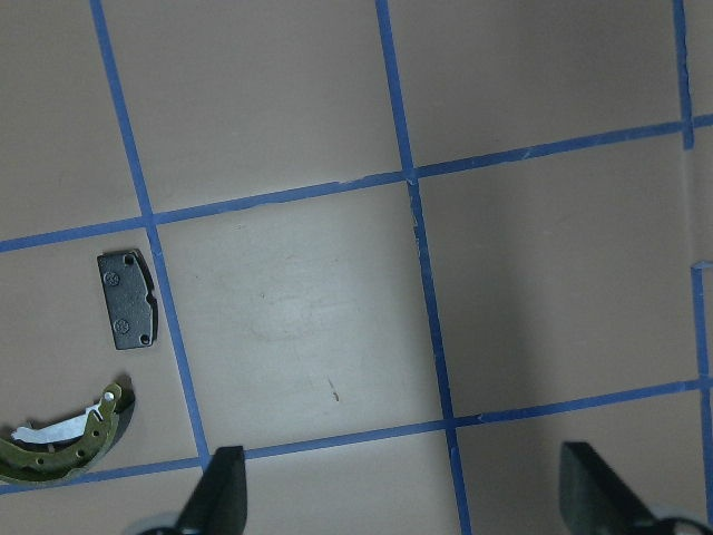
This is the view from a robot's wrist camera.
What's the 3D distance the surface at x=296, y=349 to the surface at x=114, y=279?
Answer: 17.8 cm
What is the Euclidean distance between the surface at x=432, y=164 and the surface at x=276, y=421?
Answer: 28.4 cm
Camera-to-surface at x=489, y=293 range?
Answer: 47.4 cm
